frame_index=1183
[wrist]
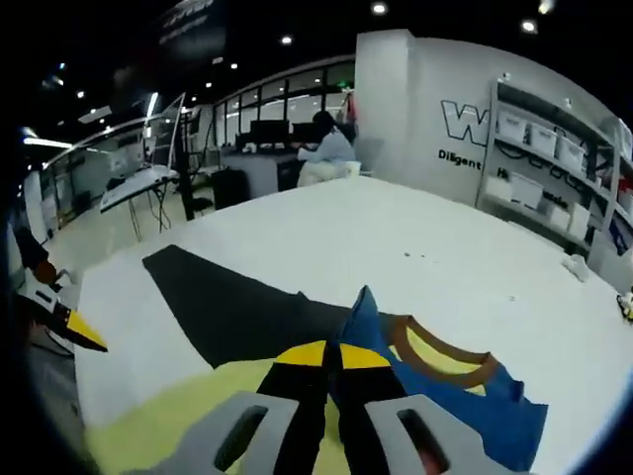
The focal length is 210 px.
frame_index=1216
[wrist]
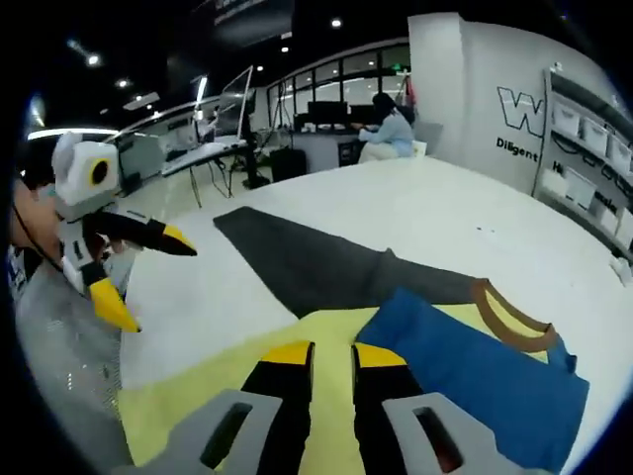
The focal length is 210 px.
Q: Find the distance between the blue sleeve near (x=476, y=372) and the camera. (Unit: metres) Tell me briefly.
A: Approximately 0.12 metres.
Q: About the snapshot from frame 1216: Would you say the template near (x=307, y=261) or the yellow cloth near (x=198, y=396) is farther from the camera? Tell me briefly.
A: It would be the template.
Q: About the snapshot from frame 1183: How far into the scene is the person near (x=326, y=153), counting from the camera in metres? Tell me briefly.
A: Its depth is about 1.91 metres.
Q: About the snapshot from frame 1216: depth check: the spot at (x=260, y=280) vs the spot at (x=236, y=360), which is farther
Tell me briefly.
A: The spot at (x=260, y=280) is the farther one.
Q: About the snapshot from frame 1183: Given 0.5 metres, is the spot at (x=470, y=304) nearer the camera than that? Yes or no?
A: Yes.
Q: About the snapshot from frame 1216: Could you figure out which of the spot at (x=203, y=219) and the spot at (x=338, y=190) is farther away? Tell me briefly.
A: The spot at (x=338, y=190), by depth.
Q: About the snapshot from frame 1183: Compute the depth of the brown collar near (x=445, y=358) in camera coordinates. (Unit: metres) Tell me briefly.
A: Somewhere near 0.18 metres.
